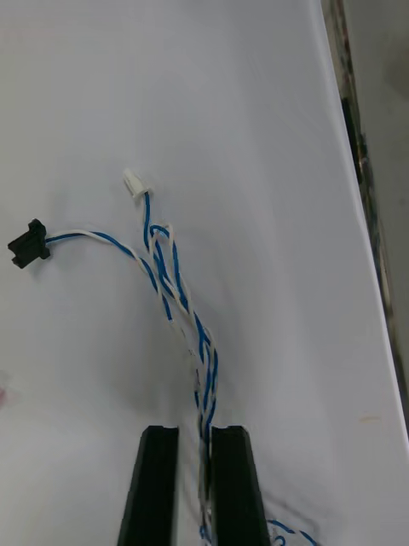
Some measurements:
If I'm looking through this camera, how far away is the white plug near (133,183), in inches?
4 inches
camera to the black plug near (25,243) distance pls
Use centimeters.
10 centimeters
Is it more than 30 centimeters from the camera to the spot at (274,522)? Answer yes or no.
no
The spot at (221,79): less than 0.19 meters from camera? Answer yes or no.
yes
